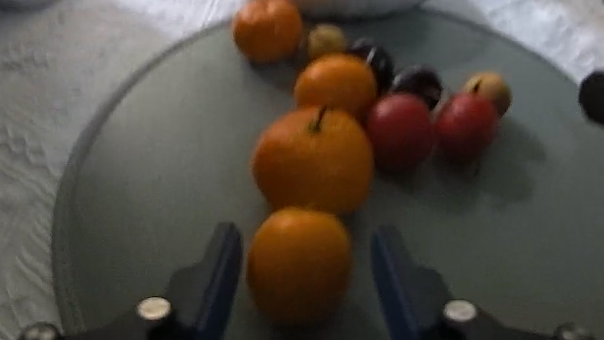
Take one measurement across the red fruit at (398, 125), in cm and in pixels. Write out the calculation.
Actual size ≈ 3.2 cm
Opposite edges: (390, 95), (411, 168)
Size in the image = √((411 - 390)² + (168 - 95)²) = 76 px
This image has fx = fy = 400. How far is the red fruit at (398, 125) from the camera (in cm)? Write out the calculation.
Distance = focal length × actual size / size in the image = 400 × 3.2 / 76 = 16.8 cm
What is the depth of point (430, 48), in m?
0.239
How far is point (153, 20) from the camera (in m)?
0.257
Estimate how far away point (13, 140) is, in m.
0.170
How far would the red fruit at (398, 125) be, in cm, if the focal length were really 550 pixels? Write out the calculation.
Distance = focal length × actual size / size in the image = 550 × 3.2 / 76 = 23.2 cm
